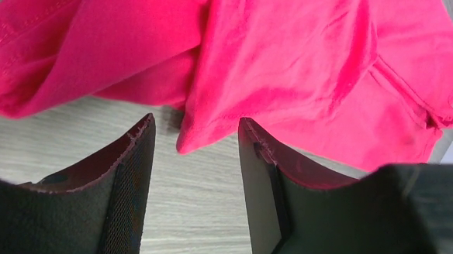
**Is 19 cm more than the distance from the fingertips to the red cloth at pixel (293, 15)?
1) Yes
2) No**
1

